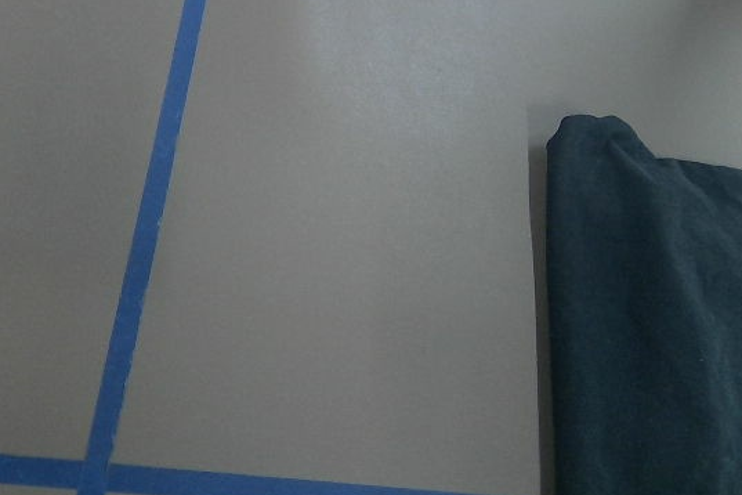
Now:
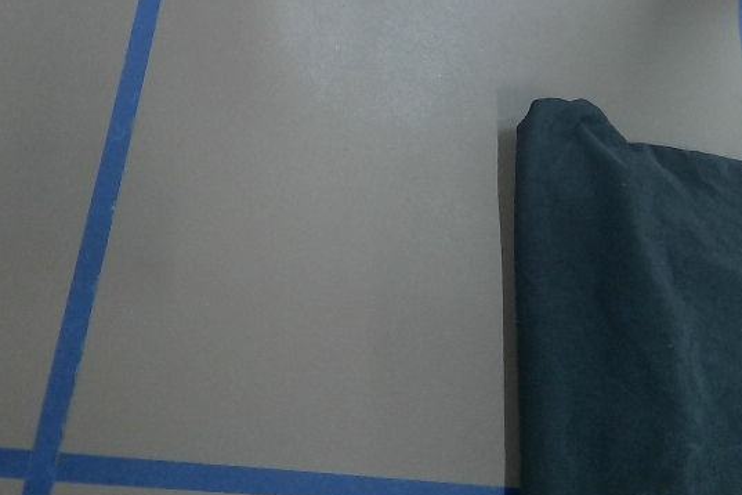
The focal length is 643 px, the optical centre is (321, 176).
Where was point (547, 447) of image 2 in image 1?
[582, 460]
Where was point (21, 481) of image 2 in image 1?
[74, 491]
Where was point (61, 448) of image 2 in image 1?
[112, 459]
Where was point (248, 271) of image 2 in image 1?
[288, 286]
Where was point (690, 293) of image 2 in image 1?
[719, 308]
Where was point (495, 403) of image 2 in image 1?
[530, 416]
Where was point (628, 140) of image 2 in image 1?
[656, 155]
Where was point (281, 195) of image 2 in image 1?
[319, 211]
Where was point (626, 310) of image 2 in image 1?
[658, 324]
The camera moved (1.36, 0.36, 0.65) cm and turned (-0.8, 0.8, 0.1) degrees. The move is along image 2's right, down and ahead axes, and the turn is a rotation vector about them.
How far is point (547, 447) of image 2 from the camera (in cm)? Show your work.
In image 1: (582, 460)
Lens distortion: small
With the camera's turn undone = (582, 460) rotated by (0.8, -0.8, -0.1) degrees = (571, 447)
Disparity in x = 571 - 547 = 24 px
Pixels from centre = 571 - 321 = 250 px
Depth = (focal length · move right - pixels from centre · move ahead) / disparity = (643 · 1.36 - 250 · 0.65) / 24 = (874.48 - 162.5) / 24 = 711.98 / 24 = 29.7 cm
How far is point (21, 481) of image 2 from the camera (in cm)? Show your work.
In image 1: (74, 491)
Lens distortion: small
With the camera's turn undone = (74, 491) rotated by (0.8, -0.8, -0.1) degrees = (66, 482)
Disparity in x = 66 - 21 = 45 px
Pixels from centre = 66 - 321 = -255 px
Depth = (focal length · move right - pixels from centre · move ahead) / disparity = (643 · 1.36 - (-255) · 0.65) / 45 = (874.48 - (-165.75)) / 45 = 1040.23 / 45 = 23.1 cm
